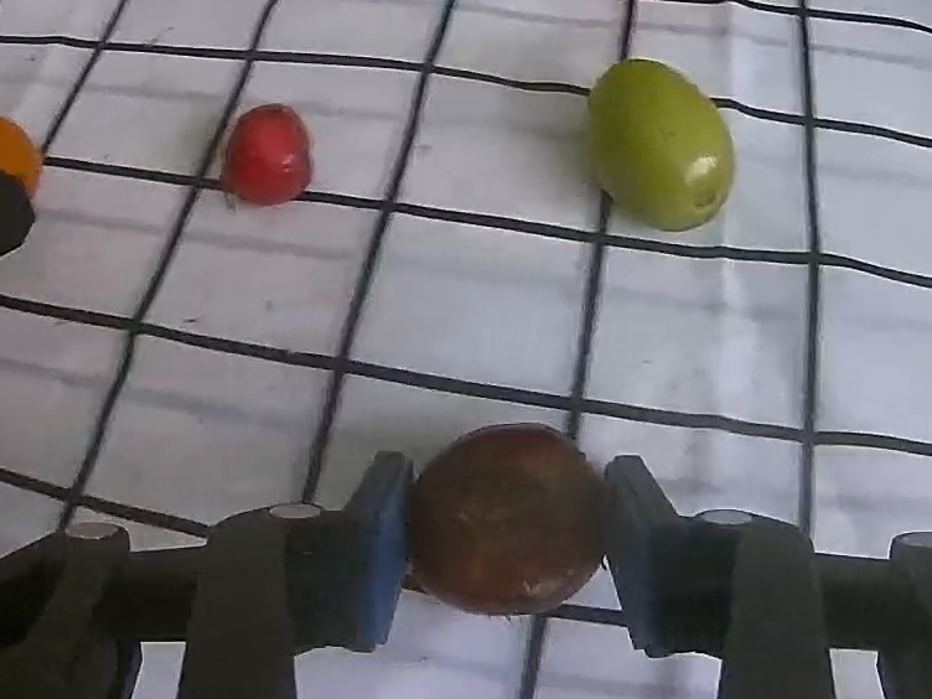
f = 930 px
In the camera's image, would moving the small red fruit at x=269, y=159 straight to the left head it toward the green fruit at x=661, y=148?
No.
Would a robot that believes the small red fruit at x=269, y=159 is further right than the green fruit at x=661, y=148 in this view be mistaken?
Yes.
